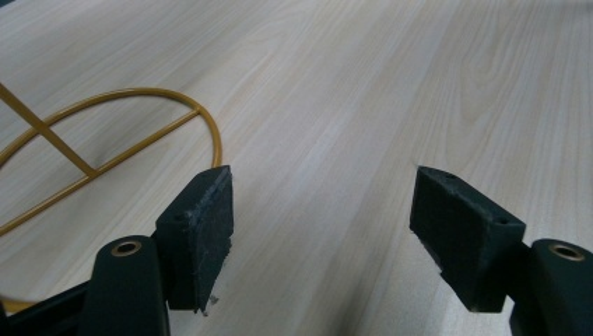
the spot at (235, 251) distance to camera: 0.154 meters
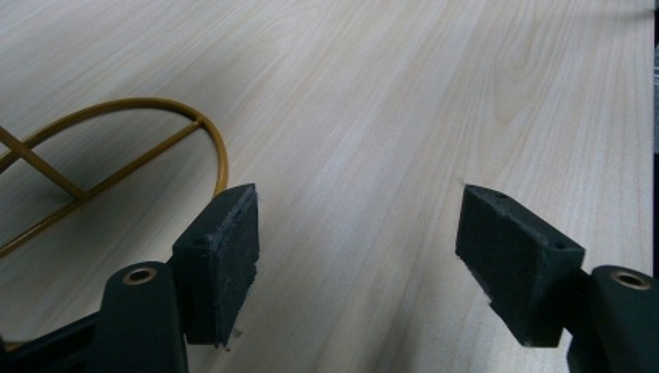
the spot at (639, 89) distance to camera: 0.191 meters
